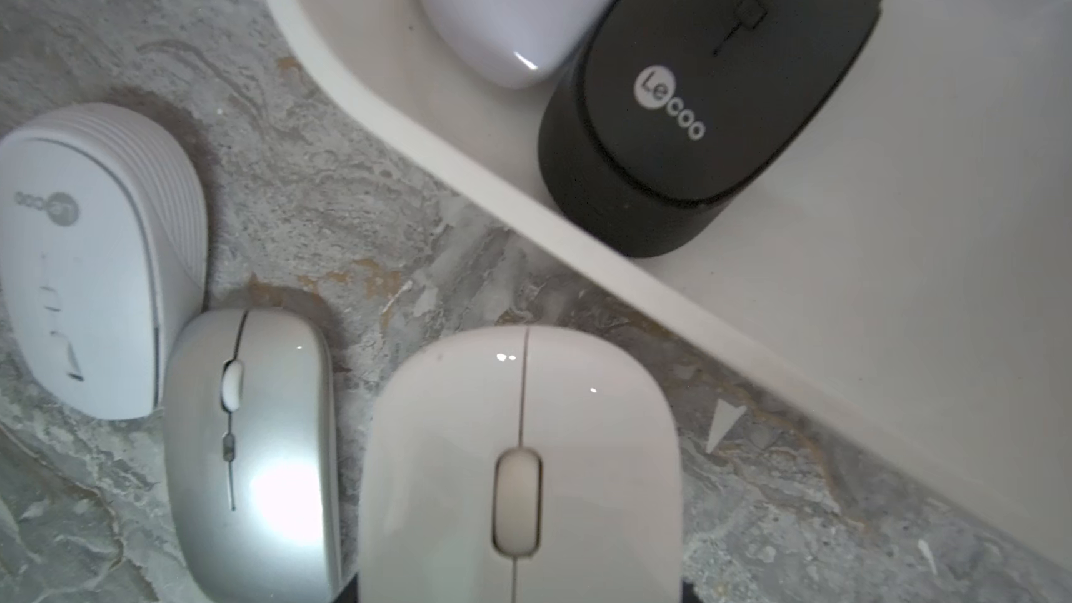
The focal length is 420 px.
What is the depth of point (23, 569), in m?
0.178
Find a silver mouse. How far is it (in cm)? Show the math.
Pixel: (249, 403)
Edge pixels: (166, 468), (335, 460)
Span in the image = √((335 - 166)² + (468 - 460)²) = 169 px
Real span ≈ 5.8 cm
Depth = focal length × real span / span in the image = 420 × 5.8 / 169 = 14.4 cm
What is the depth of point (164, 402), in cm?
14.6
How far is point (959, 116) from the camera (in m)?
0.128
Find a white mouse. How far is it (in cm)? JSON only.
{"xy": [520, 486], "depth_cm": 7.0}
